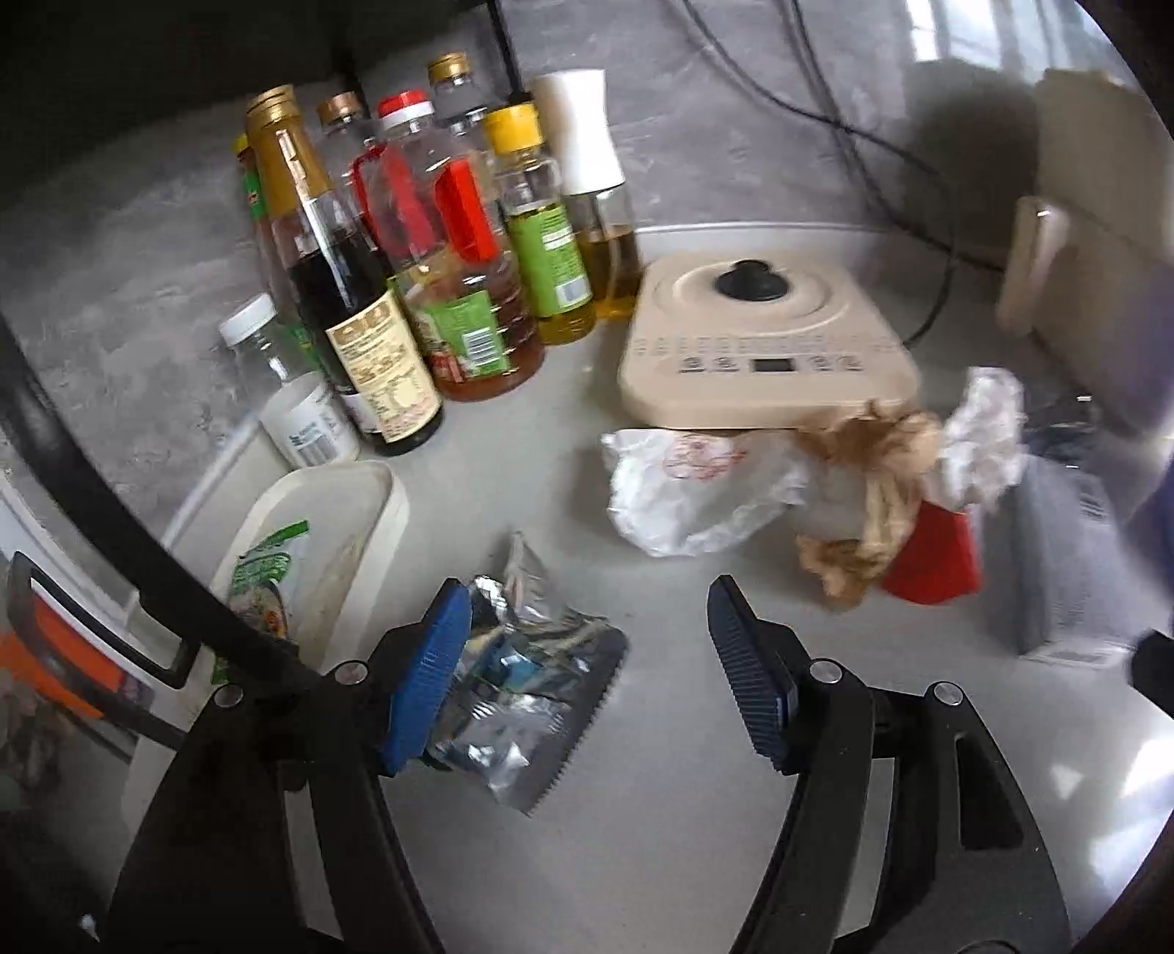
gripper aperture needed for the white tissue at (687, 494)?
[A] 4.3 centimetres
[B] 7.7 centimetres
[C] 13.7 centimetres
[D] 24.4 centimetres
B
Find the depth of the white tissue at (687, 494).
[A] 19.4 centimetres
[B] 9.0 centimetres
A
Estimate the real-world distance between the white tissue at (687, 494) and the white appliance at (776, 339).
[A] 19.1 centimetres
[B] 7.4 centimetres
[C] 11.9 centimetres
C
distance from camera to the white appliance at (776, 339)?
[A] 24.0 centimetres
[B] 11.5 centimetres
A
